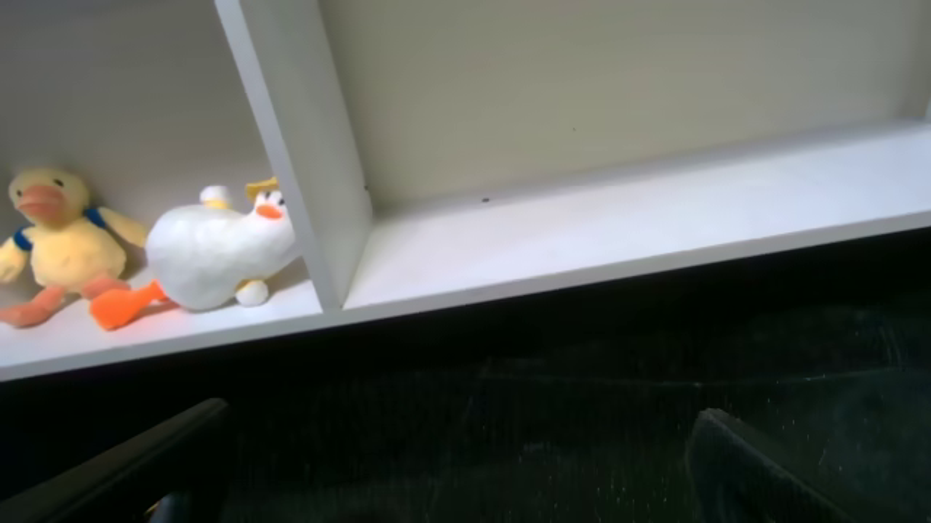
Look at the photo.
### When the yellow plush duck @ (58,240) is moved to the white divider @ (298,146), does it go right or left in the photo?
Right

### As seen from the wrist camera, should the white plush goose @ (218,254) be pushed left or right so that it lines up with the gripper?
Right

### Starting from the white divider @ (298,146), which way in the image do you go to reach the yellow plush duck @ (58,240): up or down?
Down

